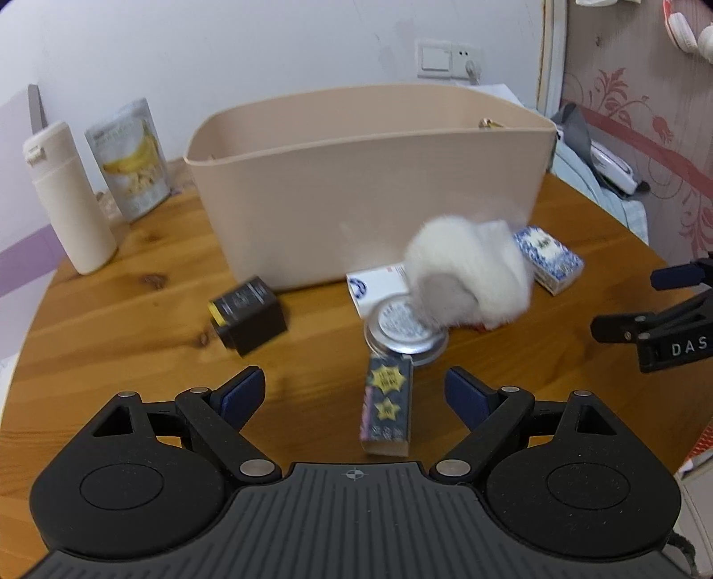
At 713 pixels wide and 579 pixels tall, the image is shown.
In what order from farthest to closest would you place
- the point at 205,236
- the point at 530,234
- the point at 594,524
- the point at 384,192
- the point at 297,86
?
the point at 297,86
the point at 205,236
the point at 530,234
the point at 384,192
the point at 594,524

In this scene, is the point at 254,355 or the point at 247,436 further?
the point at 254,355

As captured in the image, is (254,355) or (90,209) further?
(90,209)

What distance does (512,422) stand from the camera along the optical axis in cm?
7.6

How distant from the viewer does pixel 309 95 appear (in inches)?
12.47

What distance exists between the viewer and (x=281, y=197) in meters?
0.187

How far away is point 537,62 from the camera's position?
2.070ft

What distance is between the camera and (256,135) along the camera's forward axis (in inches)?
12.82

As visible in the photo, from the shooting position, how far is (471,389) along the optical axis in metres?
0.112

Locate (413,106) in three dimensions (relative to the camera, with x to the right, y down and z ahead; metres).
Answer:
(0.070, -0.222, 0.350)

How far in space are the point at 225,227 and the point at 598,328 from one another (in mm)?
255

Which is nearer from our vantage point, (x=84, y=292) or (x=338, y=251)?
(x=338, y=251)

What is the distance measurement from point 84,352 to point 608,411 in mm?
346

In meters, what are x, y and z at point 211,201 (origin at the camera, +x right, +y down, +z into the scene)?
(-0.089, -0.056, 0.186)

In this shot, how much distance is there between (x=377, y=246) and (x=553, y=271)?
0.142 meters

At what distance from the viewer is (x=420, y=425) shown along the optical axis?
17.4 cm

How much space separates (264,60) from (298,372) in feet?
1.888

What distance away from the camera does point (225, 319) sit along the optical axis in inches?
7.82

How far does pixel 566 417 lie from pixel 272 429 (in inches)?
6.08

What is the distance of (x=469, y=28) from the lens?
543 millimetres

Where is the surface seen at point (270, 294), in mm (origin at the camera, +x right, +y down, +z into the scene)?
(-56, 2, 213)

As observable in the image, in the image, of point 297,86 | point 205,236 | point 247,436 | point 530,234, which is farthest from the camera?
point 297,86

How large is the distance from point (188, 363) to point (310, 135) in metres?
0.272
